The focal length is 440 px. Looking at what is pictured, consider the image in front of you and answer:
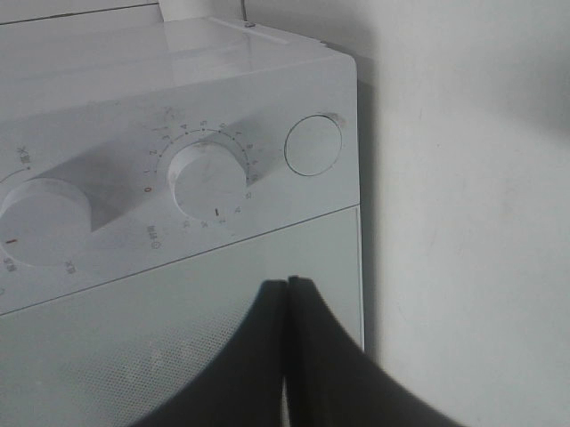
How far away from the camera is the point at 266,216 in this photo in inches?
9.98

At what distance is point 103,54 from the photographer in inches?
12.11

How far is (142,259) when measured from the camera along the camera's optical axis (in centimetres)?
23.6

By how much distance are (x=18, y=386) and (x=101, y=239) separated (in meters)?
0.094

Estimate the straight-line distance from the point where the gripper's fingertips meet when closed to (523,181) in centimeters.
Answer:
11.5

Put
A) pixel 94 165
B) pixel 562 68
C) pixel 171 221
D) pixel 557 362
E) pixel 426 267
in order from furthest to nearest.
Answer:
pixel 426 267 → pixel 171 221 → pixel 94 165 → pixel 557 362 → pixel 562 68

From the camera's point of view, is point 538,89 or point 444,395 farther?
point 444,395

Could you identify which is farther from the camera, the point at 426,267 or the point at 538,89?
the point at 426,267

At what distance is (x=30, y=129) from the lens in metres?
0.192

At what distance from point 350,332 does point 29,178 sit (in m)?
0.228

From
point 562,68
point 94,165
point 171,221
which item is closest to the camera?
point 562,68

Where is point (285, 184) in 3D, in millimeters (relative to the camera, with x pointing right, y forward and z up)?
(0, 249, 7)

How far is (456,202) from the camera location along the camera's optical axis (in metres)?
0.217

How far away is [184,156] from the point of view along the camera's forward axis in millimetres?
213

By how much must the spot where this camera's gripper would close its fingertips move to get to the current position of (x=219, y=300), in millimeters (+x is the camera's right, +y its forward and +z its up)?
(-39, 146, -31)

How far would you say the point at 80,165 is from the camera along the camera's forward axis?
0.205 metres

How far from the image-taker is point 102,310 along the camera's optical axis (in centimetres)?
23.9

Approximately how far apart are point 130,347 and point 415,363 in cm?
18.3

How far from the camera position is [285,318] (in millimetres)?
95

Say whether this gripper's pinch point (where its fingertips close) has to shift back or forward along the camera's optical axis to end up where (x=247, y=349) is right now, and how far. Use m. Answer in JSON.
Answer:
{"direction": "back", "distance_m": 0.039}

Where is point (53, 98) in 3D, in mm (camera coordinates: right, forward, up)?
(-107, 209, 46)

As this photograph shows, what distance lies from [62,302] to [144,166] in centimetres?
8.3

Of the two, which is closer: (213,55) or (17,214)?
(17,214)

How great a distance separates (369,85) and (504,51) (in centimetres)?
10.1

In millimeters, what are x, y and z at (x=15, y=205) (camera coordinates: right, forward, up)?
(-112, 186, -3)

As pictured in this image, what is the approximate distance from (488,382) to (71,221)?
0.218 meters

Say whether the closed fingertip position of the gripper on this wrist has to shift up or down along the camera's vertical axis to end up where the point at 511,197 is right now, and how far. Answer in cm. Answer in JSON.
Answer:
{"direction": "up", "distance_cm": 3.1}
